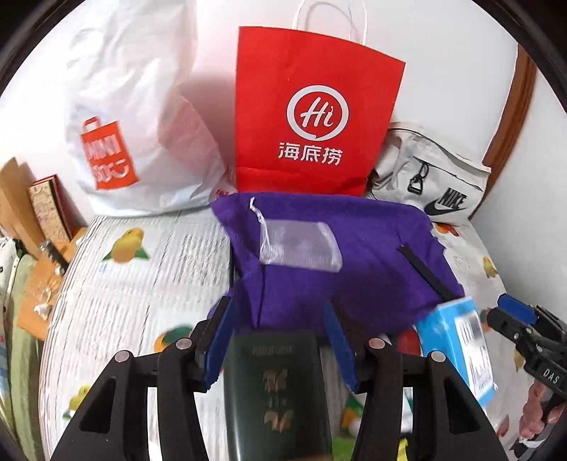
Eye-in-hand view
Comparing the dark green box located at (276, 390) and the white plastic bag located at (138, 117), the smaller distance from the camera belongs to the dark green box.
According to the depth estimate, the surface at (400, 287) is 11 in from the camera.
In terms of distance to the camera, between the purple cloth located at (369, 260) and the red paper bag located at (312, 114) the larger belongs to the purple cloth.
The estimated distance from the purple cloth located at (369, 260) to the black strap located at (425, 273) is 4 in.
